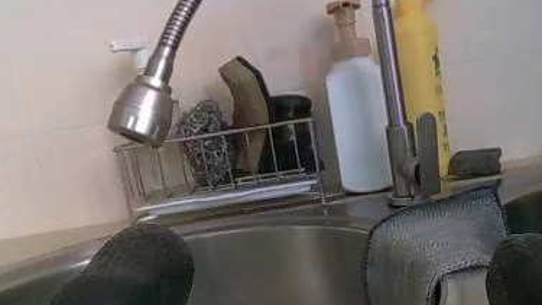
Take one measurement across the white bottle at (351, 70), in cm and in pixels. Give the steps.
Actual size ≈ 19.2 cm
Edge pixels: (342, 0), (369, 191)
Size in pixels = √((369 − 342)² + (191 − 0)²) = 193 px
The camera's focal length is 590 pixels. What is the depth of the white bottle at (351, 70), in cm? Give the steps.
Depth = focal length × actual size / size in pixels = 590 × 19.2 / 193 = 58.7 cm
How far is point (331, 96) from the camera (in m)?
0.590
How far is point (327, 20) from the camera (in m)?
0.626
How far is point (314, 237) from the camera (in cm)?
53.8
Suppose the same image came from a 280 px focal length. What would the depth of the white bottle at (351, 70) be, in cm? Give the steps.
Depth = focal length × actual size / size in pixels = 280 × 19.2 / 193 = 27.9 cm
